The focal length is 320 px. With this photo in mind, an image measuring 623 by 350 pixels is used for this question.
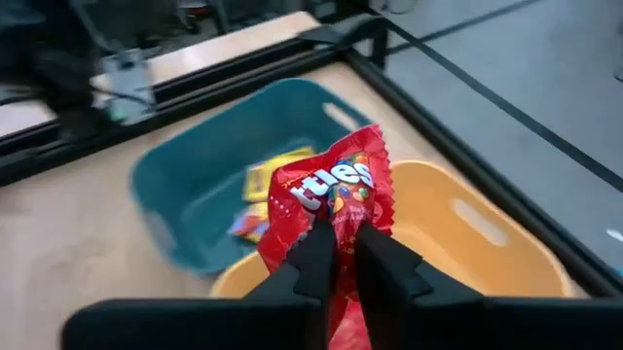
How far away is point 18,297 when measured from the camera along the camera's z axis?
29.1 centimetres

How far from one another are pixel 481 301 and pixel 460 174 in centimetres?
33.0

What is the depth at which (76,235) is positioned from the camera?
328mm

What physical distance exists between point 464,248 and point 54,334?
354mm

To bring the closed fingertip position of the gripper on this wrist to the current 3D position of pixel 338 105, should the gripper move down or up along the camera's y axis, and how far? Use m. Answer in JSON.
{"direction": "up", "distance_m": 0.089}

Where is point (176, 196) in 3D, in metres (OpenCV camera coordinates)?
(-0.138, 0.020, 0.317)

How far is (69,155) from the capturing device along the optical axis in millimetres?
389

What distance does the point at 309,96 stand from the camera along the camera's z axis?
339mm

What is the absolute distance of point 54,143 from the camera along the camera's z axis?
0.390 meters

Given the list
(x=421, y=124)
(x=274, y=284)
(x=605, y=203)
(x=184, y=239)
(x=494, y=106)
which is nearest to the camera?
(x=274, y=284)

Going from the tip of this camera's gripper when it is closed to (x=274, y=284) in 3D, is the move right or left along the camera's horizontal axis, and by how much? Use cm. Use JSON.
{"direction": "left", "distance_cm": 1.8}

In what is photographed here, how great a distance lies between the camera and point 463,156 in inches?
13.18

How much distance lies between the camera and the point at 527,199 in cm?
29.5

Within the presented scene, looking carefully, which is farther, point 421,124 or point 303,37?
point 303,37

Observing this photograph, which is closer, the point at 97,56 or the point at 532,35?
the point at 97,56

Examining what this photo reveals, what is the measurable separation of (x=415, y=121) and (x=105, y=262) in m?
0.366

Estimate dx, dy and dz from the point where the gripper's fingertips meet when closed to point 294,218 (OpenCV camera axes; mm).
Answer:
(-17, -4, 1)

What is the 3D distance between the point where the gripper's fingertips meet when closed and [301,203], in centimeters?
1.7

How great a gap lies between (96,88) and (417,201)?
0.383 metres

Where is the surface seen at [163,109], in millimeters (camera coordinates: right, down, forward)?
(-200, -89, 418)

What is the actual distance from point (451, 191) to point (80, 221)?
373mm

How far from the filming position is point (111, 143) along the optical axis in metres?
0.403

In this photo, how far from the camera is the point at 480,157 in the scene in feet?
1.093

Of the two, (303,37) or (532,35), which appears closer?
(303,37)

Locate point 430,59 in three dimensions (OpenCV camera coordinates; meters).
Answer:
(0.717, -0.717, 1.934)

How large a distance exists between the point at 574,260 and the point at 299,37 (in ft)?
1.440

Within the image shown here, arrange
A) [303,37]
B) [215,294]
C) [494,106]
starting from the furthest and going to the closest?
[494,106] > [303,37] > [215,294]
